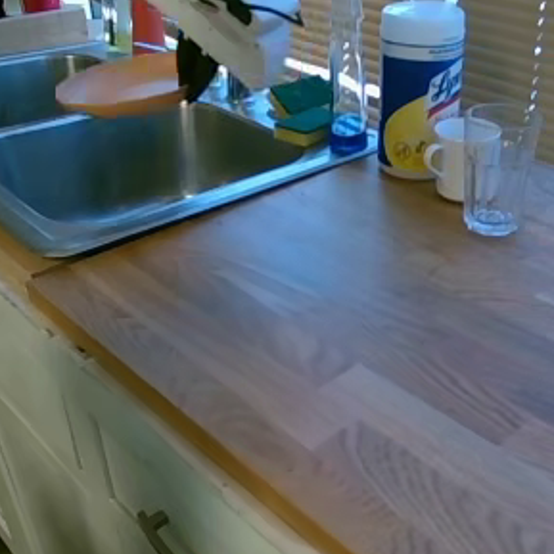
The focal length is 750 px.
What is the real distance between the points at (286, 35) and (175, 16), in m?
0.133
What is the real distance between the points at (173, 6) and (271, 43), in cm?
13.1
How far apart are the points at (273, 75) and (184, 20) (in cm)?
11.5
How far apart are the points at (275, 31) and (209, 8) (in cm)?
7.7
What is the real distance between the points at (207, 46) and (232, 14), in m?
0.079
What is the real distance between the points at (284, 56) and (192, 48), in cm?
11.8
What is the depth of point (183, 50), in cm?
83.8
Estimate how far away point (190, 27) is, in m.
0.799
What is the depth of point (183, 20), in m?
0.800
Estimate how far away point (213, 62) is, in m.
0.837
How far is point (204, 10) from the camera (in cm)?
77.8
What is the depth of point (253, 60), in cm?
76.9
